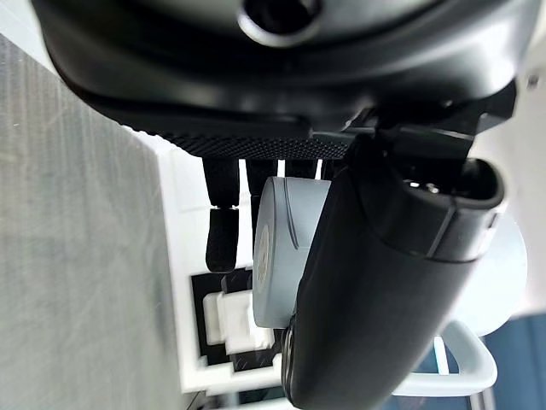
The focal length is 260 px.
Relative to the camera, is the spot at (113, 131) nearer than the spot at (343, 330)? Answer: Nope
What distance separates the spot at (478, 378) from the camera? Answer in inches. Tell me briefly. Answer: Estimated at 4.2 inches.
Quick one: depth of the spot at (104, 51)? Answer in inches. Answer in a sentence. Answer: It's 1.8 inches away.
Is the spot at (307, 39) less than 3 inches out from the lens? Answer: Yep
